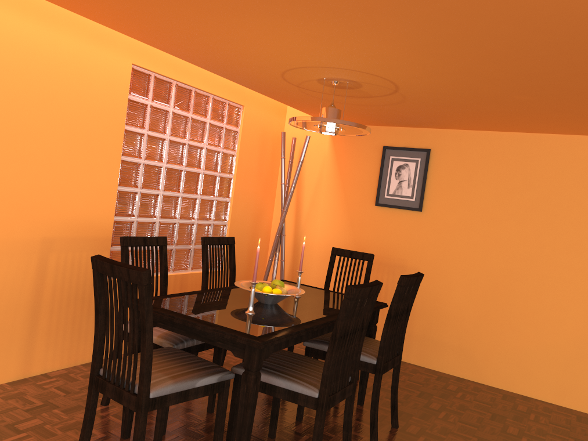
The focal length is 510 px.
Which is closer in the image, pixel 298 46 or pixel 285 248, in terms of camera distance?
pixel 298 46

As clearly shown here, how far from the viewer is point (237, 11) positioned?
184cm

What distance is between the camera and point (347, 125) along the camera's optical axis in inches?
98.7

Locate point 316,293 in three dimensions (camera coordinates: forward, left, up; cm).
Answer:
(285, -12, -40)

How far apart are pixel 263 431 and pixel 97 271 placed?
1.15 m

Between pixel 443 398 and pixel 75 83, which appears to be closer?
pixel 75 83

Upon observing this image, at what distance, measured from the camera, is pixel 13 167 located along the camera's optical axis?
2406mm

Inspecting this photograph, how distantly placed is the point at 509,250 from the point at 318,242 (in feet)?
4.71

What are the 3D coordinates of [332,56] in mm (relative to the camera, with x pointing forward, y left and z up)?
(2240, -169, 713)

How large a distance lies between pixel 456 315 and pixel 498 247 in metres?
0.56

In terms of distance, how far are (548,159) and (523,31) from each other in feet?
6.27

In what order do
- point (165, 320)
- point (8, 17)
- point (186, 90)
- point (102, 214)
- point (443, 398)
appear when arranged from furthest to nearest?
point (186, 90) > point (443, 398) > point (102, 214) > point (8, 17) > point (165, 320)

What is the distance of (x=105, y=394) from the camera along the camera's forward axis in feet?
5.78

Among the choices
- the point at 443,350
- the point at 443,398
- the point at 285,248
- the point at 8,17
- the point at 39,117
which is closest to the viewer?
the point at 8,17

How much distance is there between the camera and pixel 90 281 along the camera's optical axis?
2870 millimetres

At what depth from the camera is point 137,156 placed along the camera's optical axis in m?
3.06

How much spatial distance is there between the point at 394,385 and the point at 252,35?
1.79m

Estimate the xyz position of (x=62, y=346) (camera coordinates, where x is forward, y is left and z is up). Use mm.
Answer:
(2771, 1243, -676)

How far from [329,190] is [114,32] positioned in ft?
6.54

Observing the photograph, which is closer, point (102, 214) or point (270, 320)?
point (270, 320)

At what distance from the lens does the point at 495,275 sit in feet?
11.4

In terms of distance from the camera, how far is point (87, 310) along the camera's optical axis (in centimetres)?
288

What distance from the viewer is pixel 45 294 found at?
2.64m
